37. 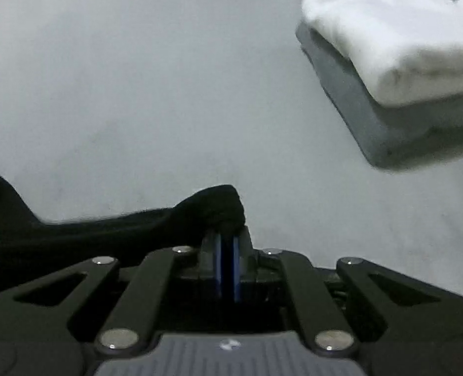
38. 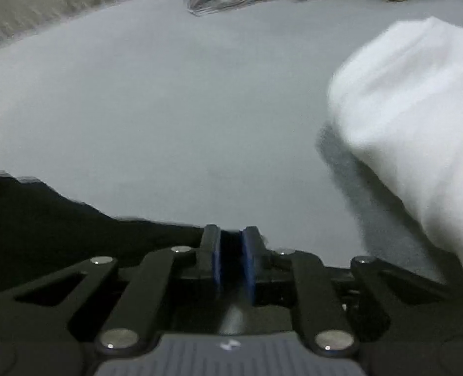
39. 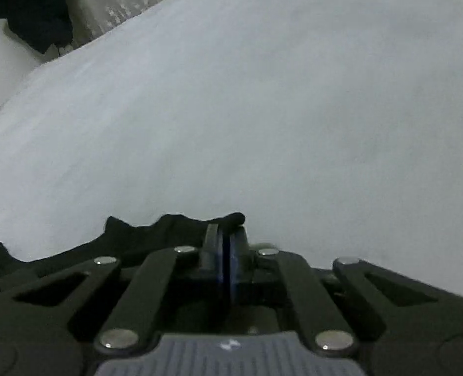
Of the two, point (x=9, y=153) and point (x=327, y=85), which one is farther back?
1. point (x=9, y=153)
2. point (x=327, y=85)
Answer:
1
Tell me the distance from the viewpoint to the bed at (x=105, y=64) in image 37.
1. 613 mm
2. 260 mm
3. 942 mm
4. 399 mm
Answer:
4
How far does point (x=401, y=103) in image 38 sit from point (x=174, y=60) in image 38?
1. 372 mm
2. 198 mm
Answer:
1
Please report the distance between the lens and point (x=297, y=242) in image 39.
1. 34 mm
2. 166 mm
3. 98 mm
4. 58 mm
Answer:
2
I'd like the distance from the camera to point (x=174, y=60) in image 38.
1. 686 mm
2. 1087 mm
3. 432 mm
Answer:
3
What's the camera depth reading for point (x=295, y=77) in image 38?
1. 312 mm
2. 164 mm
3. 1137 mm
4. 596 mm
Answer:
1
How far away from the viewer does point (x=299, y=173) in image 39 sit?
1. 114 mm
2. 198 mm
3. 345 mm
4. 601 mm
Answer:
2
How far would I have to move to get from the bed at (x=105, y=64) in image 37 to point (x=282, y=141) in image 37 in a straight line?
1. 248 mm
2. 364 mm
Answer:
1
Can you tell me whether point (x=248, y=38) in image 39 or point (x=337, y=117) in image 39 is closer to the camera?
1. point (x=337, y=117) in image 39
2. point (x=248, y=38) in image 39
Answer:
1
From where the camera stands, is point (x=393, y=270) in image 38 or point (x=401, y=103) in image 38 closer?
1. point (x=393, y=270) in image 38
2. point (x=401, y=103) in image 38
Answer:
1
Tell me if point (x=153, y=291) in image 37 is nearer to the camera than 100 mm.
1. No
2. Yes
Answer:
2
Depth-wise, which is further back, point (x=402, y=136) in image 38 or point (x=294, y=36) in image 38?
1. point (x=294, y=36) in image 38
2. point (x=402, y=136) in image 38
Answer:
1
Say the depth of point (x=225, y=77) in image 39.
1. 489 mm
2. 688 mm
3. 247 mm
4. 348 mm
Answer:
4
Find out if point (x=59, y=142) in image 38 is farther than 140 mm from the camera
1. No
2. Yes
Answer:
2
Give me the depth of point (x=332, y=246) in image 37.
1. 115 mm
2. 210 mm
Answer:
2
